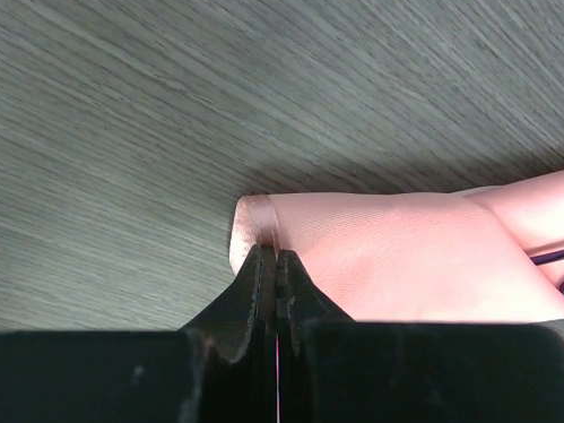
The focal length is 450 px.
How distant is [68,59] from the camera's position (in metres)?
0.122

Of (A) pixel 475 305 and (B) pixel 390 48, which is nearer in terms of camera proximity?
(B) pixel 390 48

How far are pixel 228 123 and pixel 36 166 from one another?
6.0 centimetres

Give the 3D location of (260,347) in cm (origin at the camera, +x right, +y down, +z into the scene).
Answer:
(-0.4, 2.3, 7.6)

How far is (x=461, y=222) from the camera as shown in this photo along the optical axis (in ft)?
0.581

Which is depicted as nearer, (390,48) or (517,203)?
(390,48)

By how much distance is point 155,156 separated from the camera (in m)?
0.143

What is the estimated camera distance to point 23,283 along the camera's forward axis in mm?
153

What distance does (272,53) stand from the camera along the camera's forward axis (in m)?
0.136

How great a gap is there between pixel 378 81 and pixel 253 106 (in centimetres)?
4.4

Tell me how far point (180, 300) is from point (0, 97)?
9.2cm

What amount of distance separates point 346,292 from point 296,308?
0.303ft

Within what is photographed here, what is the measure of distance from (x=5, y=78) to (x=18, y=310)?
0.082m

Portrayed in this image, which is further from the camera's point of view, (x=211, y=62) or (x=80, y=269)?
(x=80, y=269)

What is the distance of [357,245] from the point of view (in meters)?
0.172

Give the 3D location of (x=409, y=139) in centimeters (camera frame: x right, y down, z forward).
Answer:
(4.8, -2.7, 16.5)

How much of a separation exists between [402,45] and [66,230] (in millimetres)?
127

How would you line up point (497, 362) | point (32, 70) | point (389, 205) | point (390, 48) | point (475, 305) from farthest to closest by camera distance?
1. point (475, 305)
2. point (389, 205)
3. point (390, 48)
4. point (32, 70)
5. point (497, 362)

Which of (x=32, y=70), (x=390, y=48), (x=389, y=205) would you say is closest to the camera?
(x=32, y=70)

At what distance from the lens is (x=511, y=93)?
6.54 inches

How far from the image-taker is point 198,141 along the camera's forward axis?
144mm

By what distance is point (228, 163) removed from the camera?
0.493ft

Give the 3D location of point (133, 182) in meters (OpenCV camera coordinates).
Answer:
(-0.048, -0.009, 0.145)
